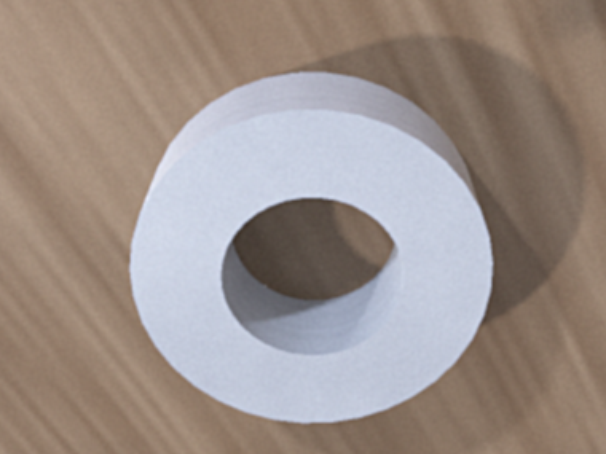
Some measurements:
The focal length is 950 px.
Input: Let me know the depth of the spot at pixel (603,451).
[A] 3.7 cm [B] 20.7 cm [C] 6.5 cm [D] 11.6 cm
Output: B
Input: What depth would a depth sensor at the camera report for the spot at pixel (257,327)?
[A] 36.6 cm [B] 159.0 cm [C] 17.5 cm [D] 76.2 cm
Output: C
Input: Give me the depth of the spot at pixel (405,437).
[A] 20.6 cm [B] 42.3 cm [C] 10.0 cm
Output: A
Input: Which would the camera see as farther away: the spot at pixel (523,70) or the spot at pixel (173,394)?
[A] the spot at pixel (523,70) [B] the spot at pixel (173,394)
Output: B
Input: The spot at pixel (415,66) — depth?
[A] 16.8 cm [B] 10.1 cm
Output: A
